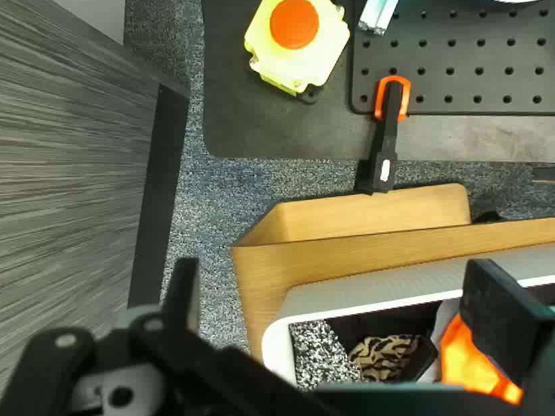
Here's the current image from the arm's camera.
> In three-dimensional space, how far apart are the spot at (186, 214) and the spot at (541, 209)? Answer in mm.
910 millimetres
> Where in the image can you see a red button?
(295, 37)
